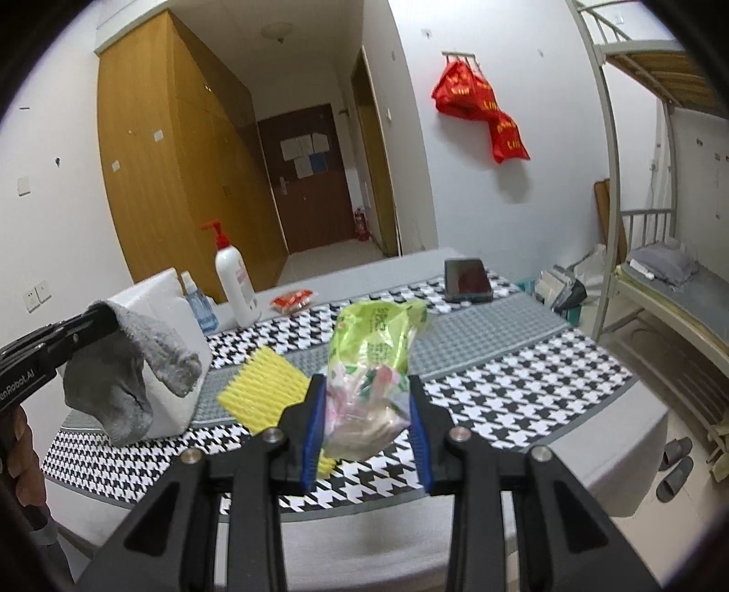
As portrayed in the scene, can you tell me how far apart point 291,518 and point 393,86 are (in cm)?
185.3

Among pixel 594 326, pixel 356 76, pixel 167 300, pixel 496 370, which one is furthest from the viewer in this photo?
pixel 356 76

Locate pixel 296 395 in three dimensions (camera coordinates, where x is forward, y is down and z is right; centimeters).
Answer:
(22.8, 7.4, -5.9)

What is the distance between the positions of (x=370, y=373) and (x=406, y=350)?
0.019 meters

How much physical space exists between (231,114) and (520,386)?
9.873 feet

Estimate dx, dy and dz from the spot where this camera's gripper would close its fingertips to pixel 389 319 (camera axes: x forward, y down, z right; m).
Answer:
(-0.004, -0.032, 0.010)

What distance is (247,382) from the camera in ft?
0.703

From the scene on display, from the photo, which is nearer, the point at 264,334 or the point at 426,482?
the point at 426,482

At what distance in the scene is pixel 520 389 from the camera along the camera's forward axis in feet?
0.803

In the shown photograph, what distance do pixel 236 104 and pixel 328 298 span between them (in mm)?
3025

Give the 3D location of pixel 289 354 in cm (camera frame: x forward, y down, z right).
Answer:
(38.5, 6.4, -10.8)

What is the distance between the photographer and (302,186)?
11.646 ft

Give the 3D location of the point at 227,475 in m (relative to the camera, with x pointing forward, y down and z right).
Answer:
(0.063, 0.048, -0.040)

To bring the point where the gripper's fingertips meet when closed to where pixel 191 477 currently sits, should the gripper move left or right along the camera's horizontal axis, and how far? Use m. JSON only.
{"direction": "left", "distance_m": 0.049}

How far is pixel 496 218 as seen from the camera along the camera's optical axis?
1.389m

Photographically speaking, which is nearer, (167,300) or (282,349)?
(167,300)

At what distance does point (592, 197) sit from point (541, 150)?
624 mm

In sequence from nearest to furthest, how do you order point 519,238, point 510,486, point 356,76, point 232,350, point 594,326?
point 510,486 < point 232,350 < point 594,326 < point 519,238 < point 356,76

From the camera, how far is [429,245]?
1.562 metres

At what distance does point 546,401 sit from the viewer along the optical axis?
220 millimetres

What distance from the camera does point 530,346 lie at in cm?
29.5

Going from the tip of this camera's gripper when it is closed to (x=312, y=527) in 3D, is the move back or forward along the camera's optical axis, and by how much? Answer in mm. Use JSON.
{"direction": "forward", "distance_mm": 34}

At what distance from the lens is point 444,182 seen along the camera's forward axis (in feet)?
4.177

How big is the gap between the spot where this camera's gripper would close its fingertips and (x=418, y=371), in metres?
0.189

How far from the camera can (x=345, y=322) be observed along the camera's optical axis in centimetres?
12.6

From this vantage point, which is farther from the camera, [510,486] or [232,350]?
[232,350]

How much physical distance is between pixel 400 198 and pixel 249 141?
2.122m
